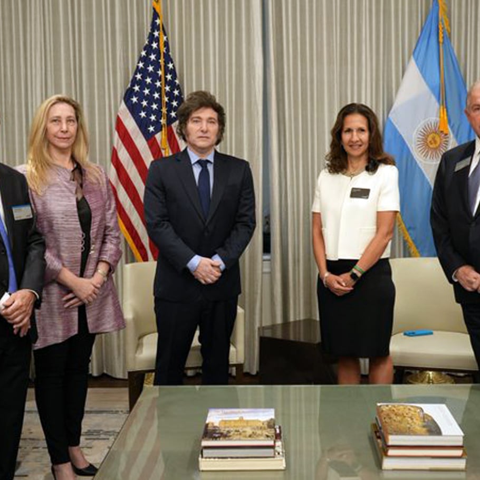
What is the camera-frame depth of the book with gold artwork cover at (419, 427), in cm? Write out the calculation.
Opposite edges: (377, 425), (459, 425)
Actual span parallel to the image plane ≈ 23.5 cm
Apparent span = 459 − 377 = 82 px
Focal length ≈ 660 px
Depth = focal length × actual span ÷ apparent span = 660 × 23.5 ÷ 82 = 189.1 cm
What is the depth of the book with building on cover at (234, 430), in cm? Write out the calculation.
Opposite edges: (203, 428), (277, 426)
Actual span parallel to the image plane ≈ 21.5 cm
Apparent span = √((277 − 203)² + (428 − 426)²) = 74 px
Depth = focal length × actual span ÷ apparent span = 660 × 21.5 ÷ 74 = 191.8 cm
